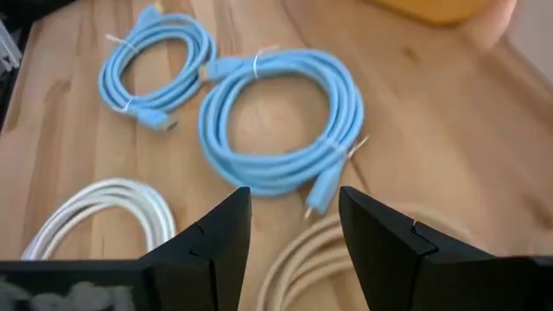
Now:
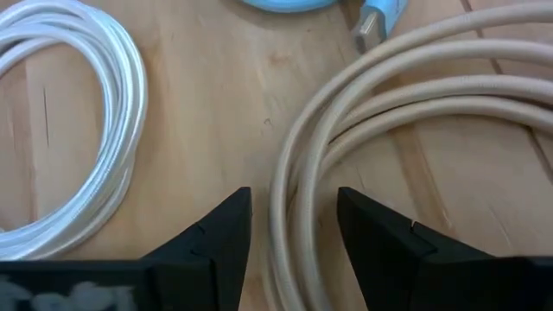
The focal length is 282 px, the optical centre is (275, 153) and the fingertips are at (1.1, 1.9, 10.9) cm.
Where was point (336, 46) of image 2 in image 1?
[296, 217]
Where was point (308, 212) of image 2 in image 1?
out of view
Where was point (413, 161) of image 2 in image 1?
[344, 298]
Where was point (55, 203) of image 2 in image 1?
out of view
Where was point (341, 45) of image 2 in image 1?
[299, 216]
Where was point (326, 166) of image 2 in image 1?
[288, 301]
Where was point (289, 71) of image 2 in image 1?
[268, 232]
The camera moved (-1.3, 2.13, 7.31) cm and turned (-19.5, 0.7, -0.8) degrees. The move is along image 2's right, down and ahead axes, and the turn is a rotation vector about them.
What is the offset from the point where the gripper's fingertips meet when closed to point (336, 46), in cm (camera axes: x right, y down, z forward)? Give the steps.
In image 1: (296, 217)
Lens distortion: small
Without the rotation = (296, 217) rotated by (19.5, -0.7, 0.8) degrees = (292, 120)
Disparity in y = 120 - 46 = 74 px
Pixels from centre = 120 - 153 = -33 px
Depth = (focal length * move down - pixels from centre * move ahead) / disparity = (282 * 2.13 - (-33) * 7.31) / 74 = (600.66 - (-241.23)) / 74 = 841.89 / 74 = 11.4 cm
Right of the camera = (x - centre x) * depth / focal length = (336 - 275) * 11.4 / 282 = 2.5 cm
Down from the camera = (y - centre y) * depth / focal length = (46 - 153) * 11.4 / 282 = -4.3 cm
From the fingertips = (right, down, depth) - fingertips = (2.5, -4.3, 11.4) - (1.1, 1.9, 10.9) = (1.4, -6.2, 0.5) cm
Between the fingers? no
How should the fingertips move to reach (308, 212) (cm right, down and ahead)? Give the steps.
In image 1: out of view, so can't triangulate
Depth: about 9.7 cm
Right of the camera = (x - centre x) * depth / focal length = (308 - 275) * 9.7 / 282 = 1.1 cm
Down from the camera = (y - centre y) * depth / focal length = (212 - 153) * 9.7 / 282 = 2.0 cm
From the fingertips = (right, down, depth) - fingertips = (1.1, 2.0, 9.7) - (1.1, 1.9, 10.9) = (0.0, 0.1, -1.2) cm
Between the fingers? yes
